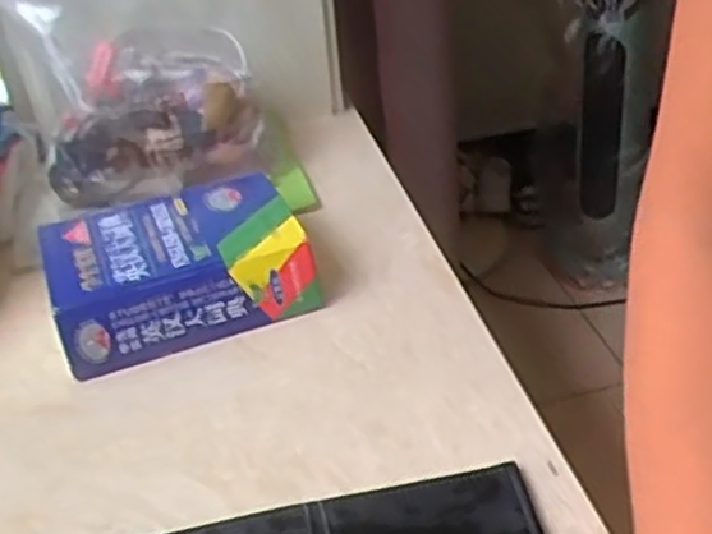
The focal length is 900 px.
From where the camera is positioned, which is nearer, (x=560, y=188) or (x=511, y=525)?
(x=511, y=525)

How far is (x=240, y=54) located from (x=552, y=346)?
3.529ft

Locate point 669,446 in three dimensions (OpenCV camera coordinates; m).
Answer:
(0.107, 0.062, 0.305)

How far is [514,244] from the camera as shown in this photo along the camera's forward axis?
1.950 metres

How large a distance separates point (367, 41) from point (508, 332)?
83.1cm

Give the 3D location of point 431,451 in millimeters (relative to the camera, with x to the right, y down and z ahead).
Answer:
(53, 129, 628)

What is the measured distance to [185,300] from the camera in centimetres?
73.8

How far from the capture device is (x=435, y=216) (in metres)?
1.471

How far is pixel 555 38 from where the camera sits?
1.802 meters

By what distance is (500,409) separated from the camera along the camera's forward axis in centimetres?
65.3

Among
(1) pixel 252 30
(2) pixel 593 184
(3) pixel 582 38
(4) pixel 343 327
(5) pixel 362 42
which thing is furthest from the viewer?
(2) pixel 593 184

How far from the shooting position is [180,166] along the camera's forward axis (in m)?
0.930

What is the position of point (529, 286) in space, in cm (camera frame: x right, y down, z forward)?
(37.2, 4.2, 191.7)

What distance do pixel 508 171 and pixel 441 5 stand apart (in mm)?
561

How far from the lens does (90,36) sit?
972mm

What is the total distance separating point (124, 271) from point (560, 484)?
1.282ft

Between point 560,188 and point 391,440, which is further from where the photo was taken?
point 560,188

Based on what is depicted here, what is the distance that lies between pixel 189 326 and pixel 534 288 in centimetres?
127.5

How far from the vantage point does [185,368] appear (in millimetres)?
744

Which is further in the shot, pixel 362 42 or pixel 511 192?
pixel 511 192

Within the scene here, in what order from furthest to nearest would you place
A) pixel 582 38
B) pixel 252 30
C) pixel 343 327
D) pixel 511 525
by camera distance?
1. pixel 582 38
2. pixel 252 30
3. pixel 343 327
4. pixel 511 525

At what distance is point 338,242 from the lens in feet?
2.853

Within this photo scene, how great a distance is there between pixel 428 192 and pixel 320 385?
2.570 feet
